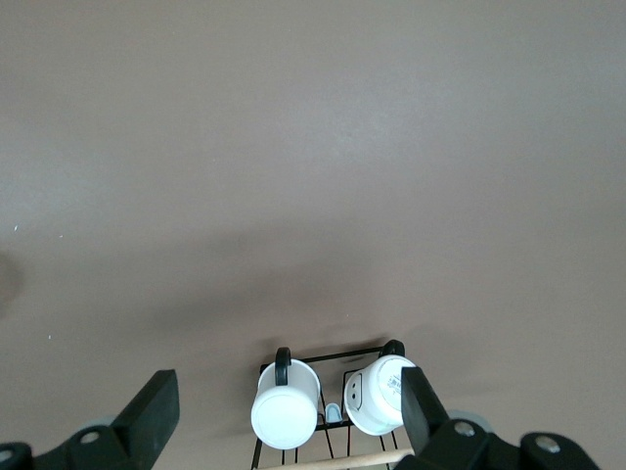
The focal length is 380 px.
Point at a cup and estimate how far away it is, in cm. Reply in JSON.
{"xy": [284, 415], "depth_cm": 48.6}
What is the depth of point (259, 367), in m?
0.633
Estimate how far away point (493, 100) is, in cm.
55.6
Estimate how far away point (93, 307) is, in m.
0.612
